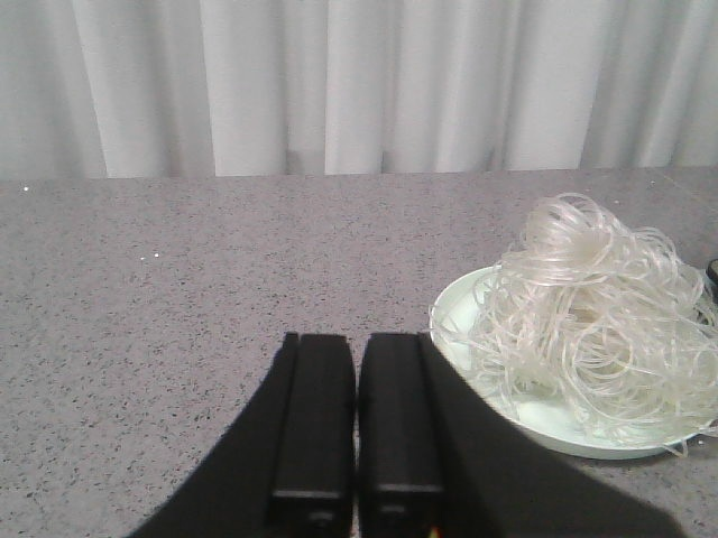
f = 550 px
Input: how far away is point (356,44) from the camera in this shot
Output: About 59.1 centimeters from the camera.
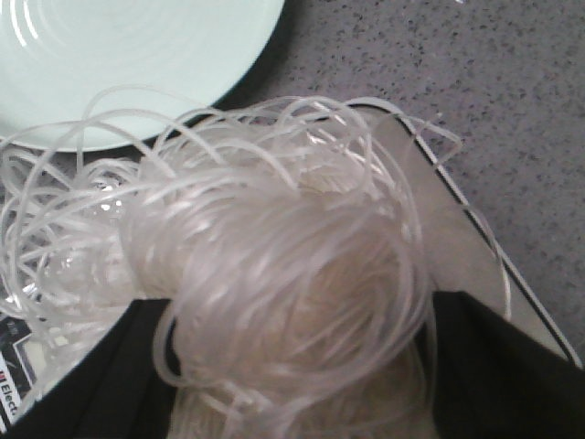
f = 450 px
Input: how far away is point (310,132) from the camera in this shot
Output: About 14.7 centimeters from the camera.
